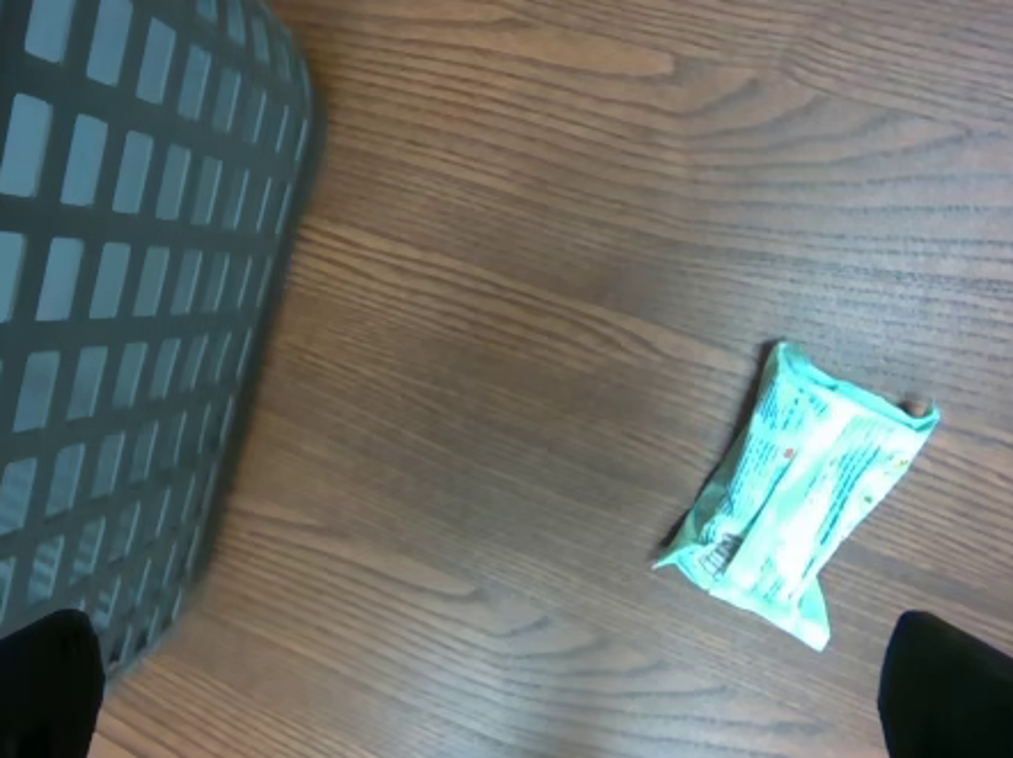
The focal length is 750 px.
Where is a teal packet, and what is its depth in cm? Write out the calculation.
Pixel: (828, 445)
Opposite edges: (740, 605), (854, 388)
Apparent span = √((854 − 740)² + (605 − 388)²) = 245 px
True span ≈ 11.5 cm
Distance from the camera = focal length × true span / apparent span = 750 × 11.5 / 245 = 35.2 cm
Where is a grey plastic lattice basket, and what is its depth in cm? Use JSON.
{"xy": [65, 179], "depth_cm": 21.2}
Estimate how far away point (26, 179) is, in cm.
19.7
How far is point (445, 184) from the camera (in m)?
0.39
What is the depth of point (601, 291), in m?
0.37
